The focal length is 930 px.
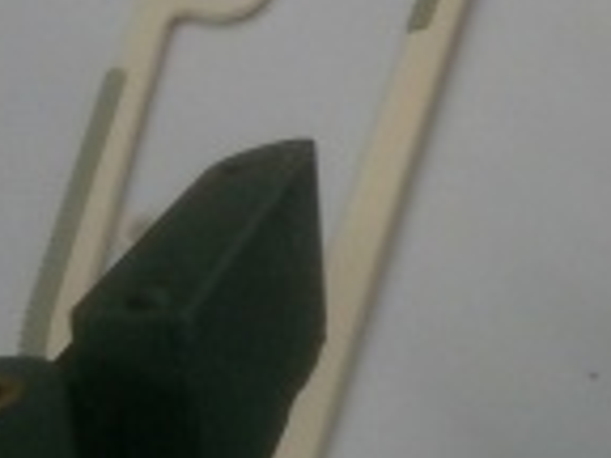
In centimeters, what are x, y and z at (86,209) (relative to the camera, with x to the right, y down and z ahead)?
(-4.9, -0.5, 23.5)

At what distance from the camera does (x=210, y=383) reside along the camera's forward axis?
0.244 ft

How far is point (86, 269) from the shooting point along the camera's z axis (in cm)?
22.7

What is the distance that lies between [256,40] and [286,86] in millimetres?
19

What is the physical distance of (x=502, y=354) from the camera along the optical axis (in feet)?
0.636

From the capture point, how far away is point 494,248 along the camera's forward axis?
0.206m

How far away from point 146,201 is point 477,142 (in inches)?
3.14

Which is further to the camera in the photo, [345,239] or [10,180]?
[10,180]

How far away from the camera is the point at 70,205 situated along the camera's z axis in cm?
23.8

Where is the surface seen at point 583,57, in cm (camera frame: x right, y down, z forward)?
(7.1, -4.4, 22.7)

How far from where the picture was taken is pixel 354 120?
233 mm

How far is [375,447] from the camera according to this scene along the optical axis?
0.191 metres

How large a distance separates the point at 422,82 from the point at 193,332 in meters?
0.172

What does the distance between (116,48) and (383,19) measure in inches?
2.82

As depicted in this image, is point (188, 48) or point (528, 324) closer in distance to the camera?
point (528, 324)

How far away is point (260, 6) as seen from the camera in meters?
0.259

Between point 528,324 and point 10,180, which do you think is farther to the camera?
point 10,180

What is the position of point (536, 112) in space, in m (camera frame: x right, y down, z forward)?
(0.057, -0.029, 0.222)

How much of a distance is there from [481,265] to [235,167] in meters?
0.120

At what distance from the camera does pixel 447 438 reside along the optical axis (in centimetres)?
18.8

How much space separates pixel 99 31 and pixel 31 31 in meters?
0.019
